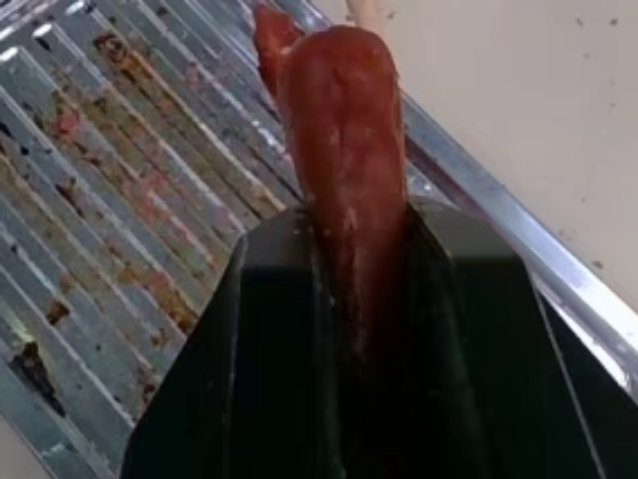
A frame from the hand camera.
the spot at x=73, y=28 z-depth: 24.9cm
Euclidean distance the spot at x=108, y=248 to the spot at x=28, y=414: 4.5cm
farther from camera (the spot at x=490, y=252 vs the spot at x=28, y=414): the spot at x=28, y=414
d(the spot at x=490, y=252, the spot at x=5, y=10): 21.0cm
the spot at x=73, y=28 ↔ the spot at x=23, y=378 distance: 9.9cm
